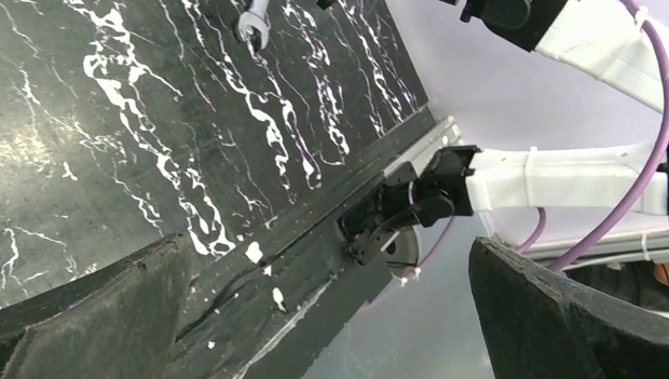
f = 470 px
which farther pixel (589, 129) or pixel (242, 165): pixel (589, 129)
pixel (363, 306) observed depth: 589 millimetres
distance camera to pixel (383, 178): 683 millimetres
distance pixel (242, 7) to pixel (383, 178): 301 millimetres
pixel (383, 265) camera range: 637 millimetres
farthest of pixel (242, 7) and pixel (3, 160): pixel (242, 7)
